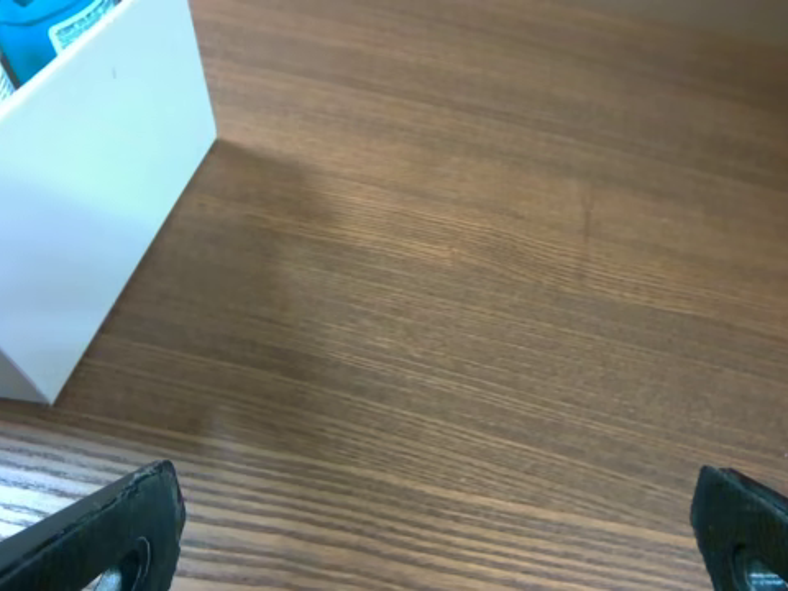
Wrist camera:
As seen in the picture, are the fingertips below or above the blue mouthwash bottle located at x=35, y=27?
Below.
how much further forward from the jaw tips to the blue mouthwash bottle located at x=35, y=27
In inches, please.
6.6in.
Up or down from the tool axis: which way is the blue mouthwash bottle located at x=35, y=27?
Up.
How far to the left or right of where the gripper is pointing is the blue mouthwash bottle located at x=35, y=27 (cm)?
17.0cm to the left.
